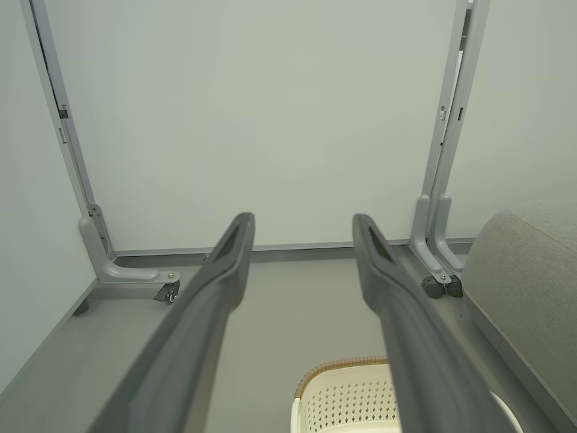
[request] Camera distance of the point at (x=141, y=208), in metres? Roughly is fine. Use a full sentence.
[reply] The depth of the point at (x=141, y=208) is 0.84 m.
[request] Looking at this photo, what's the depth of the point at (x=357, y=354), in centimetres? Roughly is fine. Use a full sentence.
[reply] The point at (x=357, y=354) lies at roughly 67 cm from the camera.
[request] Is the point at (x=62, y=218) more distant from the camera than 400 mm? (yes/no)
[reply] Yes
